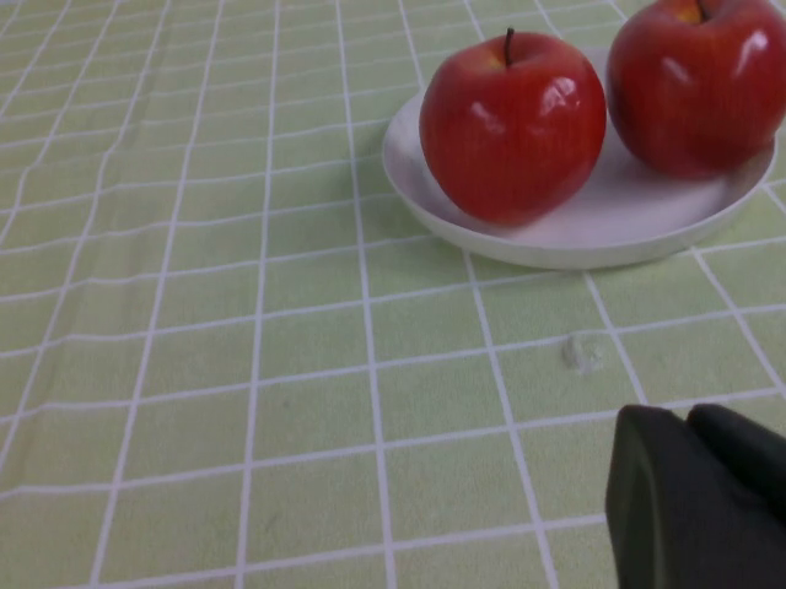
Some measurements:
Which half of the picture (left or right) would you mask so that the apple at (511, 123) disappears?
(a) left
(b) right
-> (b)
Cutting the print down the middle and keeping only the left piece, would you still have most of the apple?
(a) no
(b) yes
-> (a)
